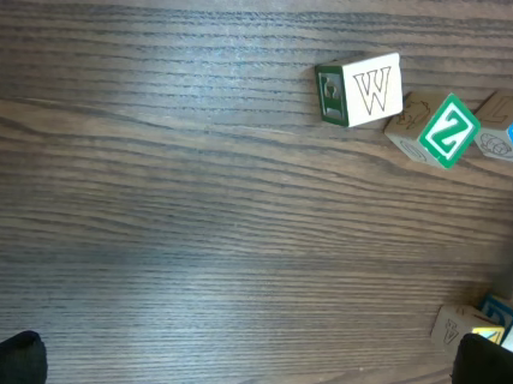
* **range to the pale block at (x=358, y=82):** 0.183 m
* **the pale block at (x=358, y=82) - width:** 0.041 m
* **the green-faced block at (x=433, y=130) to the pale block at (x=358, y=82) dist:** 0.052 m
